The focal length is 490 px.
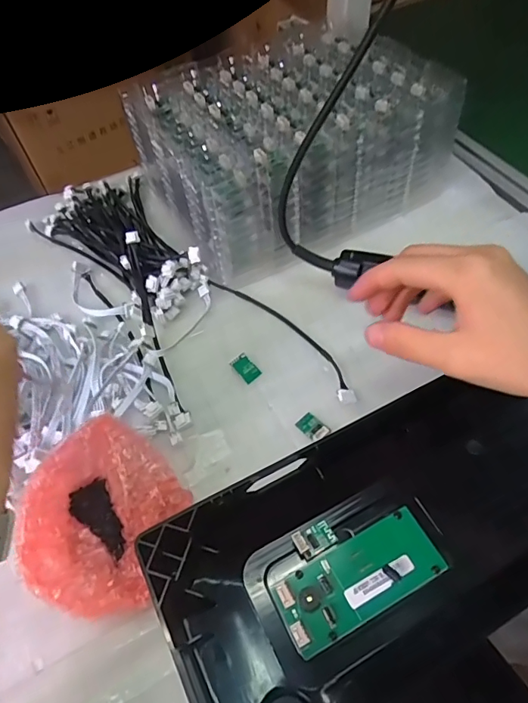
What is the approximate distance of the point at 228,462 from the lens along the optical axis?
38.0cm

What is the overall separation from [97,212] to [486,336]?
443mm

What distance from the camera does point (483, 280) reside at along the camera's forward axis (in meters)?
0.252

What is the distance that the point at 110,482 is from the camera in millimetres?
324

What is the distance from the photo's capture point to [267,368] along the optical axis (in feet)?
1.395

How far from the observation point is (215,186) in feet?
1.427

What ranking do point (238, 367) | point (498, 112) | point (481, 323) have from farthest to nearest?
point (498, 112)
point (238, 367)
point (481, 323)

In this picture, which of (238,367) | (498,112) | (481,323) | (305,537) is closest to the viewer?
(481,323)

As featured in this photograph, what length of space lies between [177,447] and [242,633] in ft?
0.457

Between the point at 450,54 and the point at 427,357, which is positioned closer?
the point at 427,357

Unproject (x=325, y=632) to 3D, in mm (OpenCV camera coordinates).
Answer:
(38, 173, 300)

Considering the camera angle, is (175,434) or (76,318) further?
(76,318)

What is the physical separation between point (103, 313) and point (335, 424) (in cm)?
24.5

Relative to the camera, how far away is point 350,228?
1.674ft

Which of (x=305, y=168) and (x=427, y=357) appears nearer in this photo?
(x=427, y=357)

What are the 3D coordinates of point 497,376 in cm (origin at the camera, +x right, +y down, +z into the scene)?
(12.6, 1.3, 26.2)

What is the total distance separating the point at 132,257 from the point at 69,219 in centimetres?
13.4

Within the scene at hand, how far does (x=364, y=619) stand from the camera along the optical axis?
12.05 inches

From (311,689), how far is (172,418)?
0.207 metres

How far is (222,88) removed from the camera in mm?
503

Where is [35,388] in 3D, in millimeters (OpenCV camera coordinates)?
(-185, 30, 395)

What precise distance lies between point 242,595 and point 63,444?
155 millimetres

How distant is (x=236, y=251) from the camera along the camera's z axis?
48.5 cm
